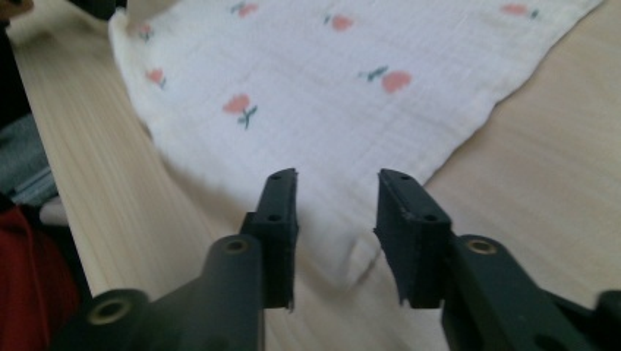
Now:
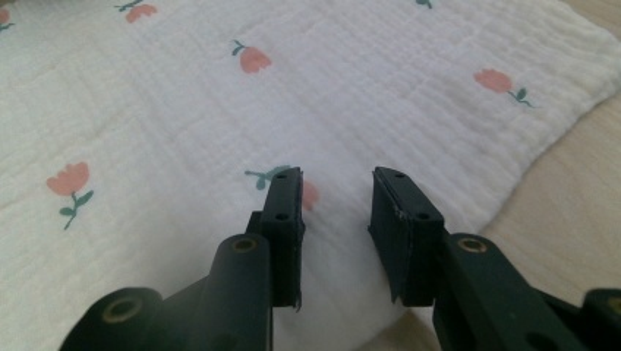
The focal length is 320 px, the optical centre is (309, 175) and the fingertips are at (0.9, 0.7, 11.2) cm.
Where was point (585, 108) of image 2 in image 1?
[581, 14]
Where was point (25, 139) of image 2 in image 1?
[196, 87]
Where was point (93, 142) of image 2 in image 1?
[243, 84]
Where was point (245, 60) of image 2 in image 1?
[335, 23]
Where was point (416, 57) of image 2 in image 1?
[457, 4]
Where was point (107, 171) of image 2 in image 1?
[261, 96]
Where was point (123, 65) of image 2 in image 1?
[248, 37]
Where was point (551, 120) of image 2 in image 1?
[558, 24]
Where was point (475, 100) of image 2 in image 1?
[502, 21]
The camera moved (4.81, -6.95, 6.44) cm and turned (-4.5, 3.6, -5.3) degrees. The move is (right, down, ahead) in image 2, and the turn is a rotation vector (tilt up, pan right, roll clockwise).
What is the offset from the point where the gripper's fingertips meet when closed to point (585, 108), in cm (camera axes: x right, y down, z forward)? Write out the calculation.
Same point in image 1: (581, 14)
Lens distortion: small
Without the rotation = (581, 14) rotated by (4.5, -3.6, 5.3) degrees = (572, 16)
Shift in y = 16 - 108 = -92 px
Pixels from centre = 16 - 175 = -159 px
Depth = (focal length · move down - pixels from centre · move ahead) / shift = (320 · (-6.95) - (-159) · 6.44) / (-92) = (-2224 - (-1023.96)) / (-92) = -1200.04 / (-92) = 13.0 cm
Right of the camera = (x - centre x) · depth / focal length = (585 - 309) · 13.0 / 320 = 11.2 cm
Down from the camera = (y - centre y) · depth / focal length = (108 - 175) · 13.0 / 320 = -2.7 cm
From the fingertips = (right, down, depth) - fingertips = (11.2, -2.7, 13.0) - (0.9, 0.7, 11.2) = (10.3, -3.4, 1.8) cm
If I closed now, would that point be between the fingertips? no
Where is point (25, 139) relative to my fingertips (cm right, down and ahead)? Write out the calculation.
Same point in image 1: (196, 87)
Lens distortion: small
Without the rotation = (196, 87) rotated by (4.5, -3.6, 5.3) degrees = (180, 45)
Shift in x = 180 - 25 = 155 px
Pixels from centre = 180 - 309 = -129 px
Depth = (focal length · move right - pixels from centre · move ahead) / shift = (320 · 4.81 - (-129) · 6.44) / 155 = (1539.2 - (-830.76)) / 155 = 2369.96 / 155 = 15.3 cm
Right of the camera ≈ -13.8 cm
Down from the camera ≈ -1.7 cm
From the fingertips = (right, down, depth) - fingertips = (-13.8, -1.7, 15.3) - (0.9, 0.7, 11.2) = (-14.7, -2.4, 4.1) cm
If I closed now, would that point be between the fingertips? no
